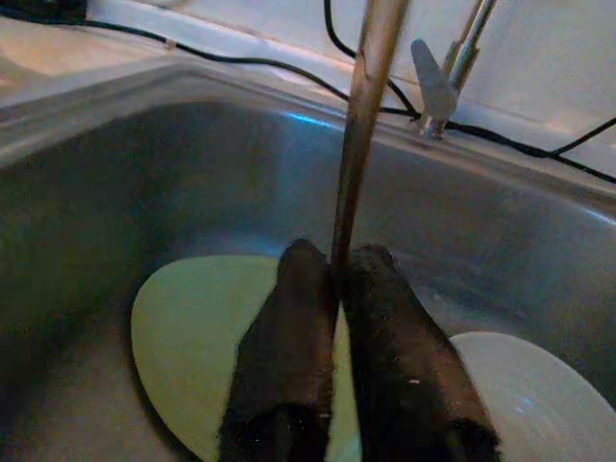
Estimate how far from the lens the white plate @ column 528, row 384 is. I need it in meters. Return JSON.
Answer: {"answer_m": 0.307}
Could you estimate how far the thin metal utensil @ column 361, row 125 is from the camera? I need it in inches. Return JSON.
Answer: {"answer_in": 2.8}
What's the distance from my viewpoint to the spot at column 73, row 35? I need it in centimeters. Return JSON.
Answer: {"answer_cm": 38.1}
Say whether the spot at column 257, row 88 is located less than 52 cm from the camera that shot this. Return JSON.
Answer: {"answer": true}
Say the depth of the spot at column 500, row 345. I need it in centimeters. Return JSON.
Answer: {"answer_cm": 33.1}
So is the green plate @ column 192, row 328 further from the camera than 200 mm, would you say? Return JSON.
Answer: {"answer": true}
